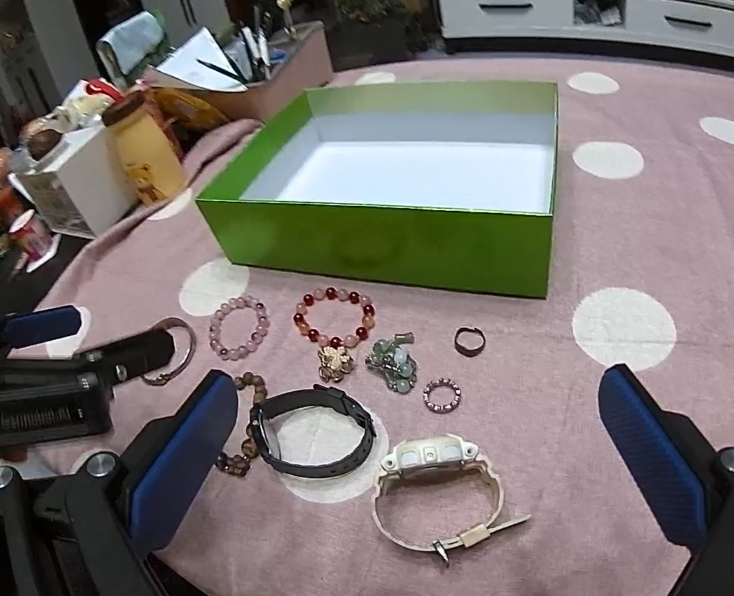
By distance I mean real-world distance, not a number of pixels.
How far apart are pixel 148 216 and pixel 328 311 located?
0.313m

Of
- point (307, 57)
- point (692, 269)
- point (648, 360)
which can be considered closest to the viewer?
point (648, 360)

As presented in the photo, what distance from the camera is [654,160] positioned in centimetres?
34.1

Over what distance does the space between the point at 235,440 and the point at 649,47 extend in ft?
6.830

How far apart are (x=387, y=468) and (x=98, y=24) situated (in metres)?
4.377

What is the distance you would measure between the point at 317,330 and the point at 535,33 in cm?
184.6

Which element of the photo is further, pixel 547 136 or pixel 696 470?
pixel 547 136

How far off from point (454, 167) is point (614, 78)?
0.318 metres

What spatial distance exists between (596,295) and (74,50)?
13.585 ft

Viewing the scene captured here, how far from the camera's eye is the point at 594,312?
260 mm

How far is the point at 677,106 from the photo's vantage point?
39.7 centimetres

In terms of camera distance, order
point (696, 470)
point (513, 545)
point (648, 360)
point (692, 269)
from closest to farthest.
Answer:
point (696, 470), point (513, 545), point (648, 360), point (692, 269)

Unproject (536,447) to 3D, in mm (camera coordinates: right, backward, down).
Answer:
(91, -216, 86)

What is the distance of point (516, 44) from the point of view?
1.613 metres

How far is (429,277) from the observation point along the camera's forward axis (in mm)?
301

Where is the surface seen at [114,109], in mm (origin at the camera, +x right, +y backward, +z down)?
(-307, -410, -207)

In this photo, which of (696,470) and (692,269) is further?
(692,269)

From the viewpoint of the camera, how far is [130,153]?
447mm

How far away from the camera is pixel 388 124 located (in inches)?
17.37

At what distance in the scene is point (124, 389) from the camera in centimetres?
31.4

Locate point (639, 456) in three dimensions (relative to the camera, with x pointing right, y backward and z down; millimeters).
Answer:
(61, -81, 39)

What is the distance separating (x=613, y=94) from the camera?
44.0 centimetres

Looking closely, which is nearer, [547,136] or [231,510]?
[231,510]
